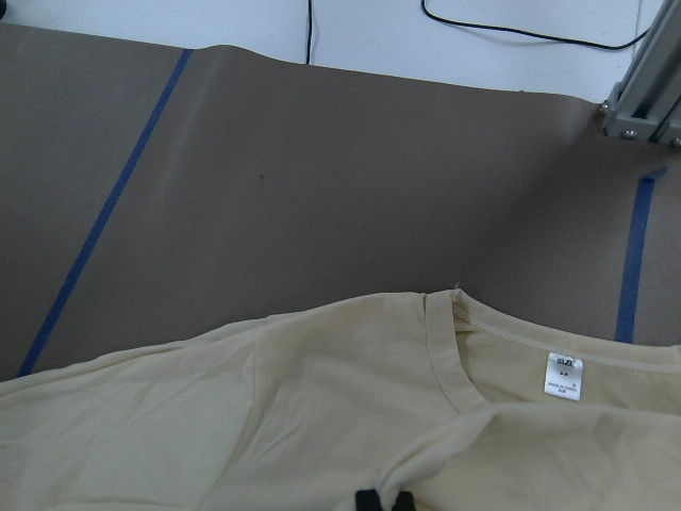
### Does the spot at pixel (165,221) sit beyond the 0.8 meters mark from the camera? True or false?
False

### Now determine: the spot at pixel (505,20) or the spot at pixel (530,231), which is farther from the camera?
spot at pixel (505,20)

### Which is more close to camera, the spot at pixel (27,221) or the spot at pixel (623,456)?
spot at pixel (623,456)

### What distance separates the spot at pixel (109,132) from the camera? Use metres. Leave out the unit.
0.444

### The spot at pixel (165,221) is how far from the spot at pixel (592,369)? Use metres. Leave out the unit.
0.328

### The spot at pixel (109,132) from the spot at pixel (505,20), distance? Use metres. Leave out the unit.
0.437

### What's the range from the camera to the spot at pixel (592,369)? Use metres. Leave out the unit.
0.307

